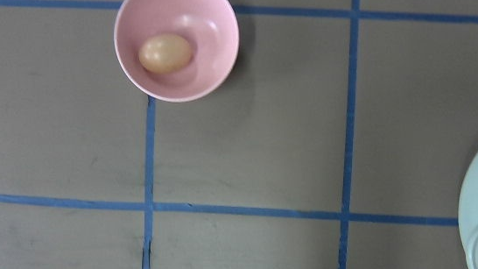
For my lab report, what is the width of the egg seen at (165,53)?
=> 6.0 centimeters
Need depth of the pink bowl seen at (180,3) from the camera.
=> 46.2 centimeters
